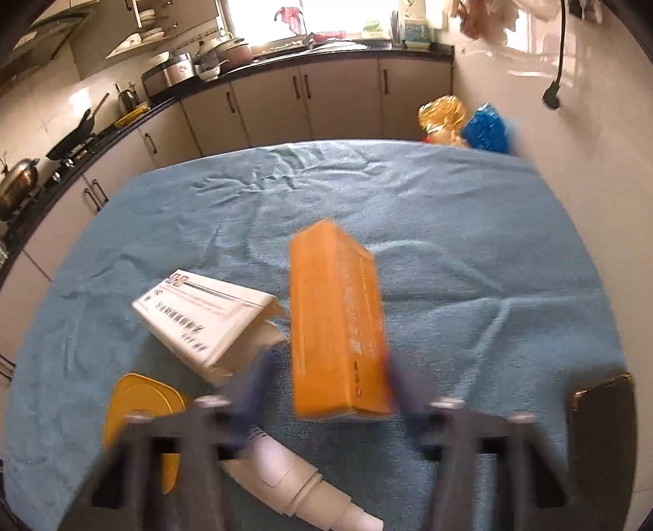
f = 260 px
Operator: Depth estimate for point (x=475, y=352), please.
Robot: approximately 129 mm
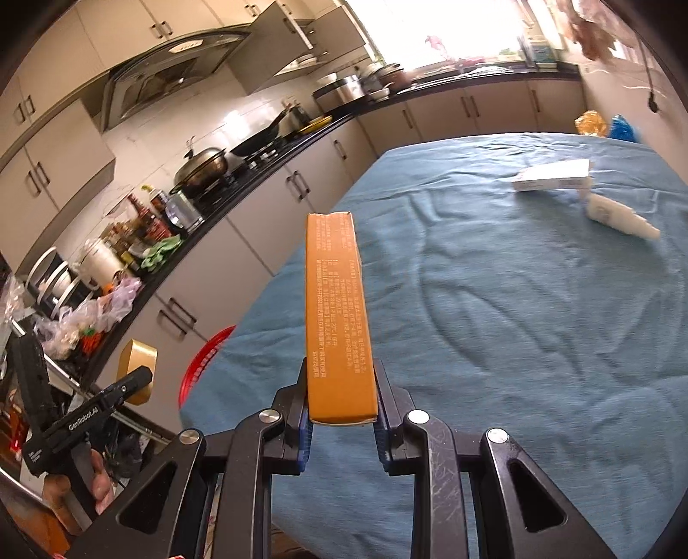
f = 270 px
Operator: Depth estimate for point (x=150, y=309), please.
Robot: approximately 716 mm
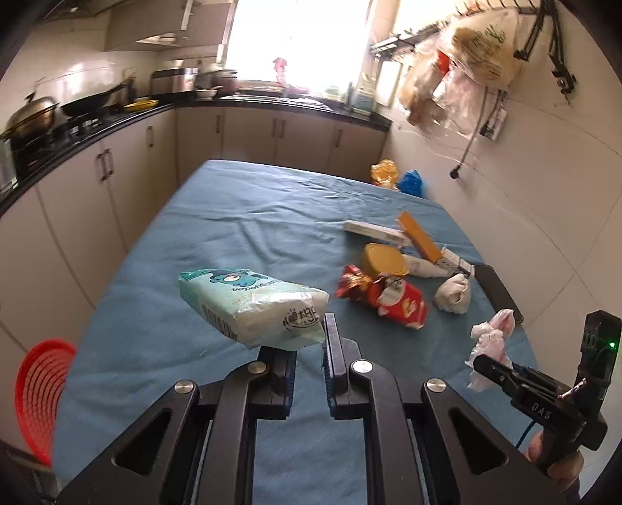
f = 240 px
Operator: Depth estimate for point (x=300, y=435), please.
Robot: approximately 170 mm
